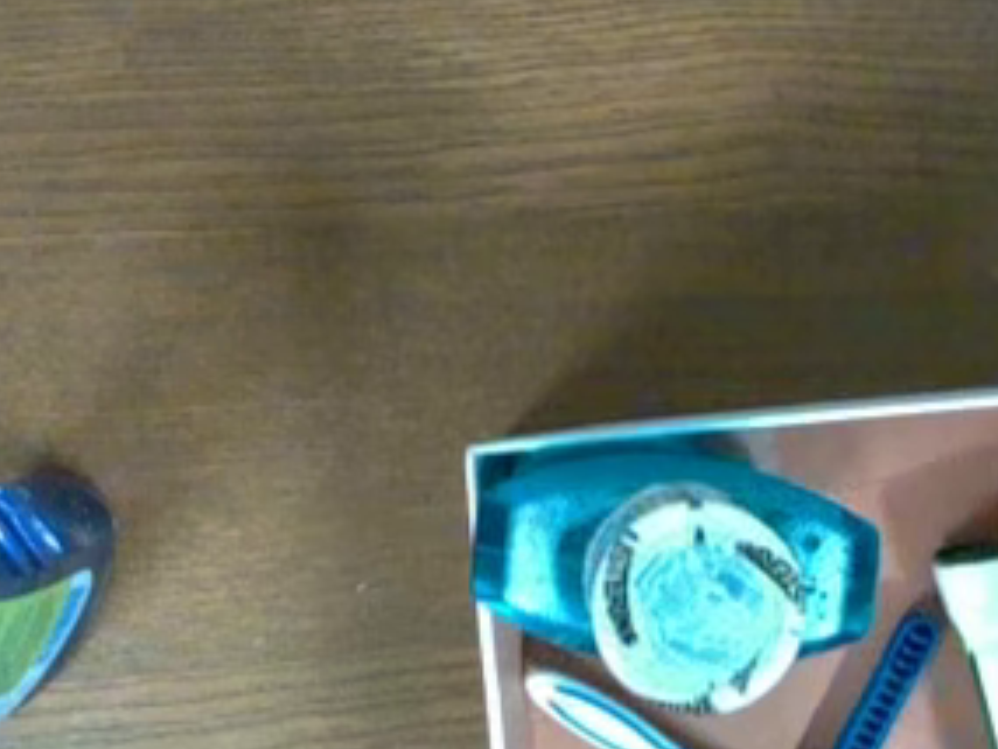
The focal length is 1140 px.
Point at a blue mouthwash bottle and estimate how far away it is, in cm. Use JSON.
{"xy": [677, 565], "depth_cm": 16.9}
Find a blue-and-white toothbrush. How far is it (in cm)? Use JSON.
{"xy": [590, 715], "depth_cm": 32.6}
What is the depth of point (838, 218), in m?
0.337
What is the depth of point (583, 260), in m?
0.343
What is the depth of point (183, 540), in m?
0.352
